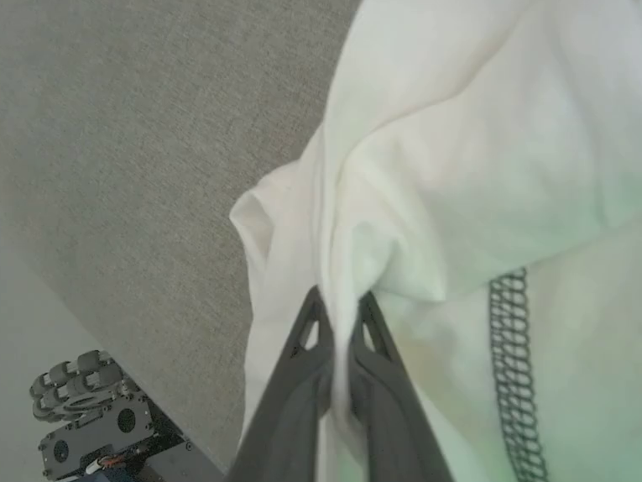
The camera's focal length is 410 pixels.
How far from the camera would you say pixel <181, 314> is? Answer in millimetres. Roughly is fine.
Answer: In this image, the depth of pixel <181, 314> is roughly 169 mm.
Determine whether pixel <130, 260> is located at a distance greater than 100 mm from the camera. Return a boolean.
Answer: True
What depth would a depth sensor at the camera report for pixel <217, 66>? Answer in millimetres. Roughly is fine.
Answer: From the lens, pixel <217, 66> is about 173 mm away.
need distance pixel <282, 118> to pixel <116, 290>
Answer in millimetres. Roughly is fine.
Answer: A straight line from pixel <282, 118> to pixel <116, 290> would be 108 mm long.
